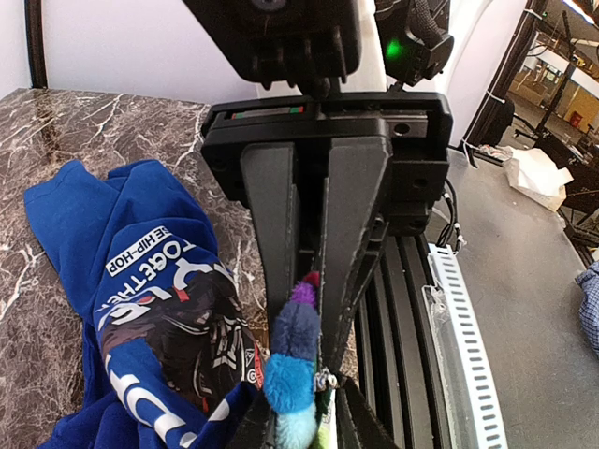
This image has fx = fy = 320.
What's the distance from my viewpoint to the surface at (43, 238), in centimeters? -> It's roughly 25 centimeters from the lens.
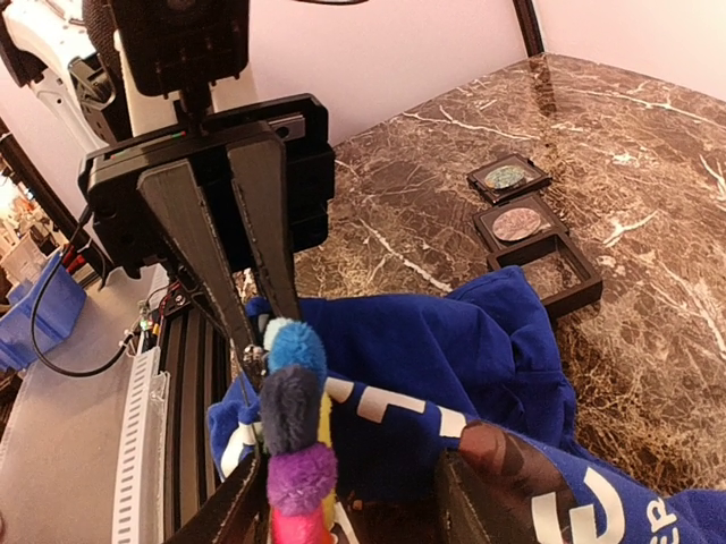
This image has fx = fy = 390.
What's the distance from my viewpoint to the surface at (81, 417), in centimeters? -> It's roughly 39 centimeters from the lens.
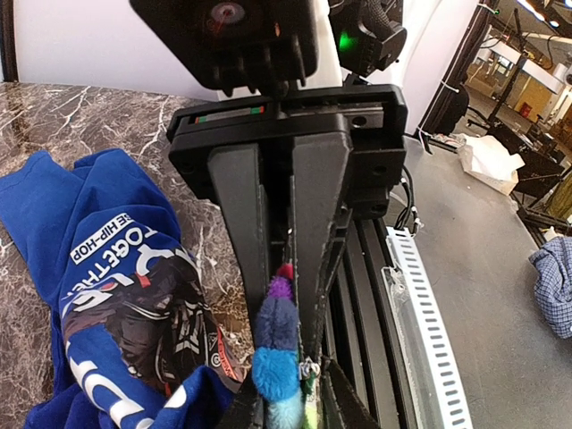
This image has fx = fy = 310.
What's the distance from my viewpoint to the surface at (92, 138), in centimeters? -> It's roughly 38 centimeters from the lens.
